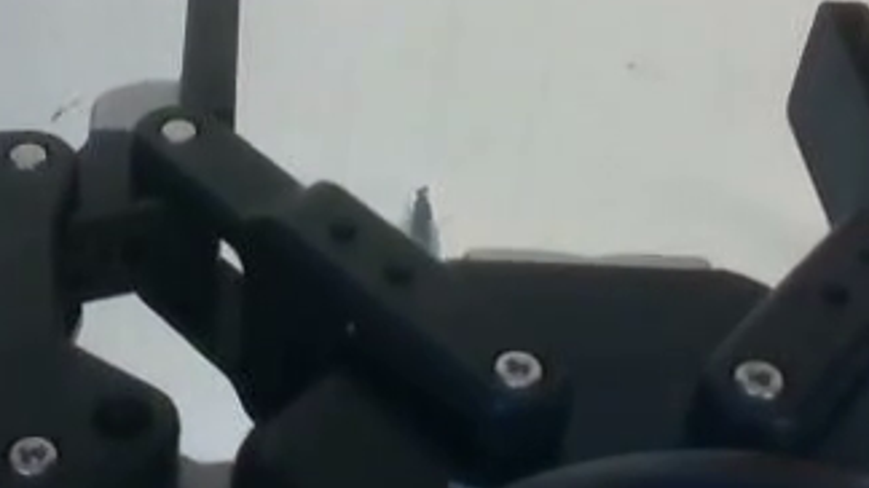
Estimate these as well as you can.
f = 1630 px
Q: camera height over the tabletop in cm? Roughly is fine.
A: 47 cm
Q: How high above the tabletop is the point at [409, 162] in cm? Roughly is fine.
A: 0 cm
